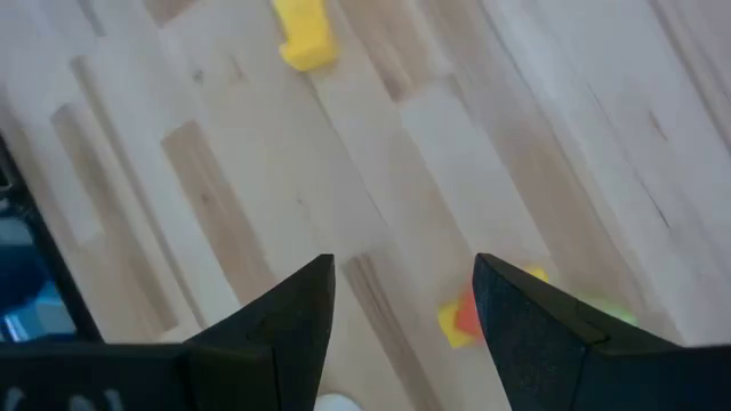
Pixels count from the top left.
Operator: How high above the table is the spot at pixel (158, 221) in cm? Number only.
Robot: 0.0
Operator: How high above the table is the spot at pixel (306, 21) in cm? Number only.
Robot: 1.7
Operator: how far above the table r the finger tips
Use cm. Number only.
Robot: 14.5
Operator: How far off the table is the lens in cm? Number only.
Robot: 25.2
